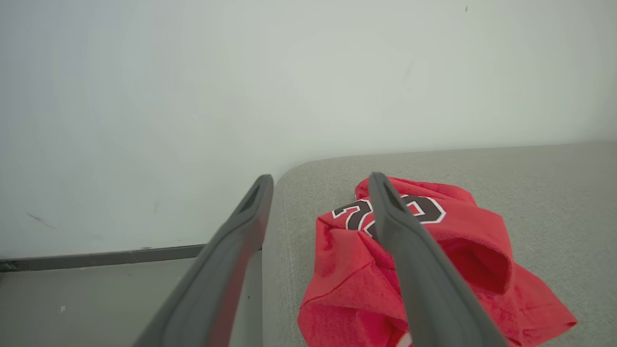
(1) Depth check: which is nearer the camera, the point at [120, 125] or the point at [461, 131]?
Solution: the point at [120, 125]
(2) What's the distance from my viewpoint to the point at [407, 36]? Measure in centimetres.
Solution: about 37.5 cm
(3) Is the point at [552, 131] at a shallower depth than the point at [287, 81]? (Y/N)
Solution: N
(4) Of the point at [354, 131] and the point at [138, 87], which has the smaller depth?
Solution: the point at [138, 87]
